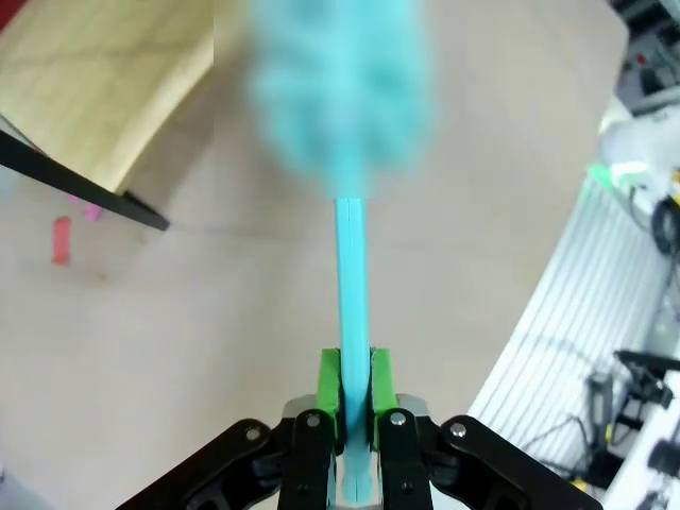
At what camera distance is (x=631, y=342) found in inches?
26.74

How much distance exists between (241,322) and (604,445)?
78.2 centimetres

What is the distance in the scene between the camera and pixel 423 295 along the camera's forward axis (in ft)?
1.368

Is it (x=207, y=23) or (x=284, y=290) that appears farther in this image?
(x=284, y=290)

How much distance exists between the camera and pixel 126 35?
0.203 meters

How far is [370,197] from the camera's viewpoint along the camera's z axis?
15.95 inches

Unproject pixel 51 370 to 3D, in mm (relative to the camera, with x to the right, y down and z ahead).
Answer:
(-326, 120, 326)

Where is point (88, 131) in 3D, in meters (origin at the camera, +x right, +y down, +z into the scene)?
(-0.166, -0.084, 0.199)

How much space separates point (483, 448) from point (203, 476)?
0.244 ft

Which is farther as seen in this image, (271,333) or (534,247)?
(534,247)

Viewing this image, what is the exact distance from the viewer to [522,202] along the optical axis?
1.469 ft

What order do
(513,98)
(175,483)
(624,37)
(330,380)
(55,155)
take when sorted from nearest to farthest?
(175,483) → (330,380) → (55,155) → (513,98) → (624,37)

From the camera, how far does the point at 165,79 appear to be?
20.9 centimetres

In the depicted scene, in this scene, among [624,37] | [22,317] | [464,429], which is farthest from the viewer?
[624,37]

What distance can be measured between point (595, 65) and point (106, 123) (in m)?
0.685

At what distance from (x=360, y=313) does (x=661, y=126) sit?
736 millimetres

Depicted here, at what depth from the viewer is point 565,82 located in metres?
0.473

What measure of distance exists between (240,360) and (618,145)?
2.541 feet

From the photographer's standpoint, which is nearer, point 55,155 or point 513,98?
point 55,155

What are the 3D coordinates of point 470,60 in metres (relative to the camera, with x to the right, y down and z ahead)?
(0.160, -0.262, 0.436)

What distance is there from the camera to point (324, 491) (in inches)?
3.11

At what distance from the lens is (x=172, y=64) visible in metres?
0.210

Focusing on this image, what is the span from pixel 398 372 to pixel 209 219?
10.15 inches
